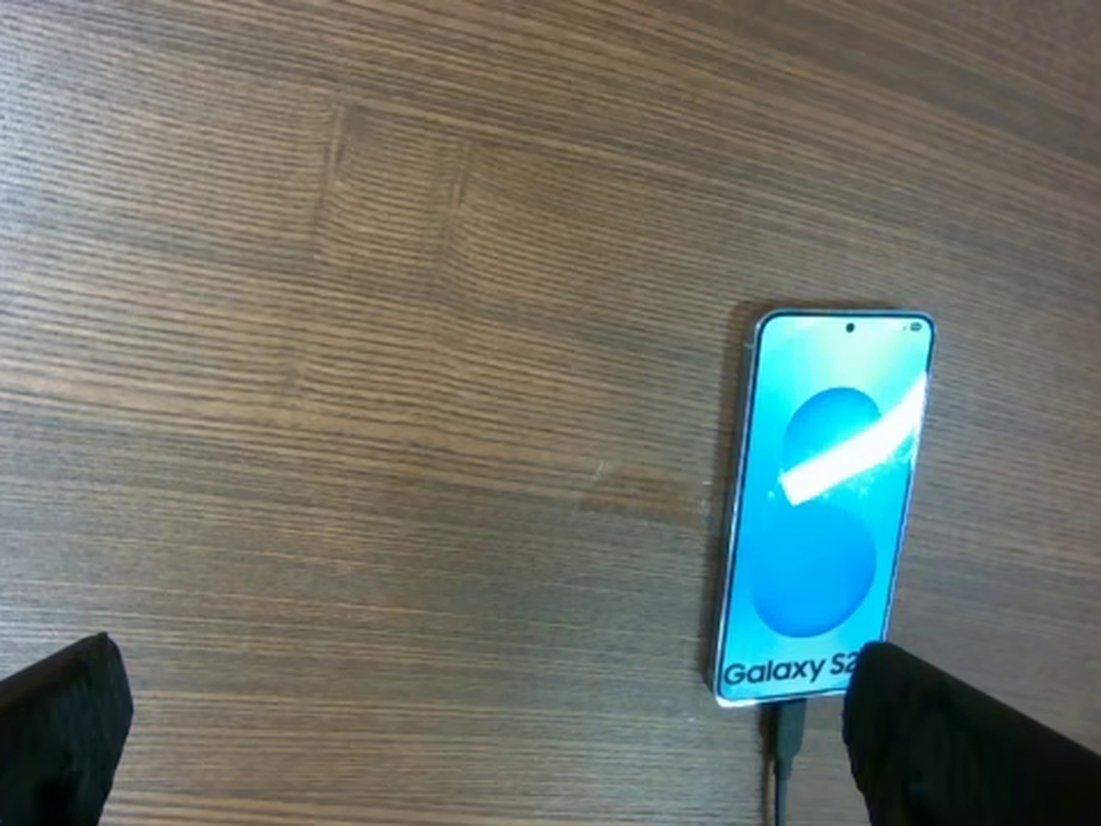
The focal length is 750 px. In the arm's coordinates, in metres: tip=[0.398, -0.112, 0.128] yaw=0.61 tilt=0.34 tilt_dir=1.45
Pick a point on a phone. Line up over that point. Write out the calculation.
Phone: pixel (842, 359)
Where the gripper would land: (390, 433)
Offset right in the picture ≈ 0.151 m
Offset up in the picture ≈ 0.021 m
Picture right, in the arm's axes = (cos(yaw), sin(yaw)) = (cos(0.61), sin(0.61)) = (0.820, 0.573)
Picture up, in the arm's axes = (-sin(yaw), cos(yaw)) = (-0.573, 0.820)
Move = offset right × picture right + offset up × picture up = 0.151 × (0.820, 0.573) + 0.021 × (-0.573, 0.820) = (0.112, 0.104) m
Goal = tip + move = (0.398, -0.112) + (0.112, 0.104) = (0.510, -0.008) m
Length of the move = √(0.112² + 0.104²) = 0.153 m
Lined up to begin with (within 0.02 m)? 0.153 ≥ 0.02, so no
